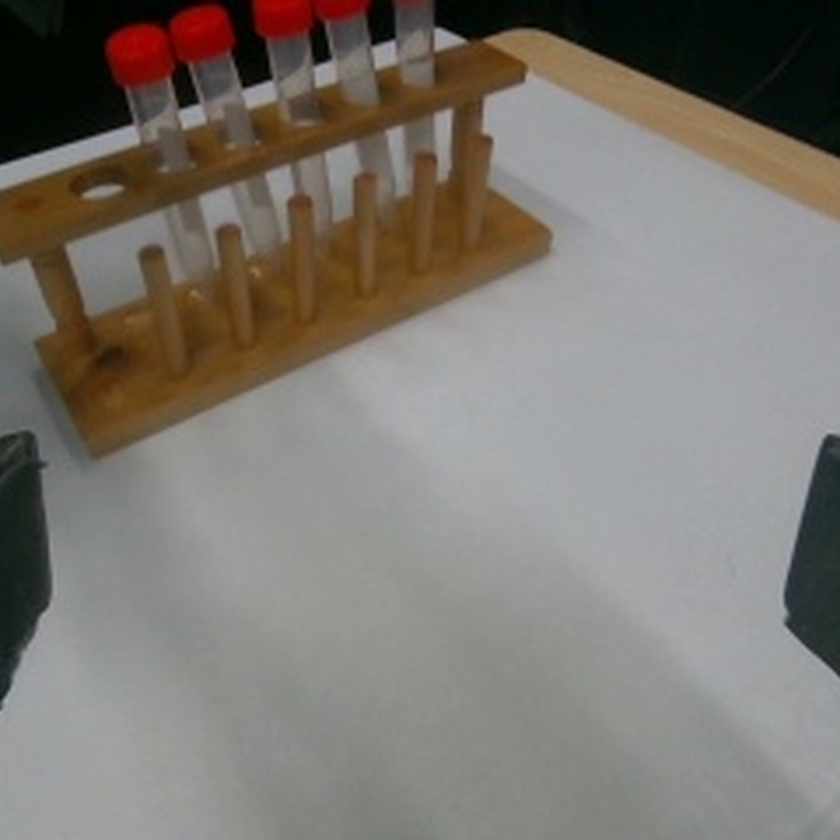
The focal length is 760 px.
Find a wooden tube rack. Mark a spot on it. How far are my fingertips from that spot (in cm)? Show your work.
Where the fingertips would meet: pixel (398, 463), depth ~ 11.2 cm
Wooden tube rack: pixel (145, 358), depth ~ 31.9 cm
Forward = object depth - fingertip depth = 31.9 - 11.2 = 20.7 cm
Right of the fingertips ~ -9.0 cm
Down from the fingertips ~ -3.2 cm
Distance = sqrt(forward**2 + right**2 + down**2) = sqrt(20.7**2 + (-9.0)**2 + (-3.2)**2) = 22.8 cm
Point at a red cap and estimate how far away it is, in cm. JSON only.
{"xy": [141, 61], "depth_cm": 25.8}
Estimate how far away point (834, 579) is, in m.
0.08
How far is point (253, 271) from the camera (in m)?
0.35
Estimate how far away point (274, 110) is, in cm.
31.6
